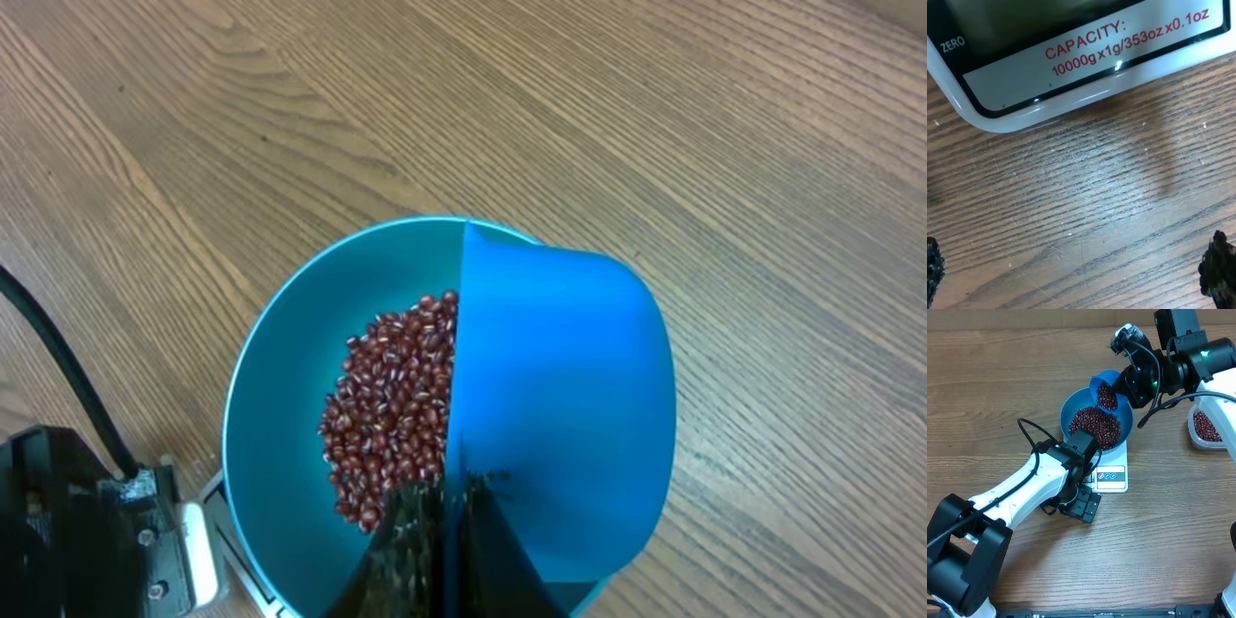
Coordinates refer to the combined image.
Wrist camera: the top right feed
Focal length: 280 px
To be aimed dead at the scale at pixel [1086, 51], I should move in my camera view up.
The side offset from the fingertips to the scale at pixel [1086, 51] works out to 0.003 m to the right.
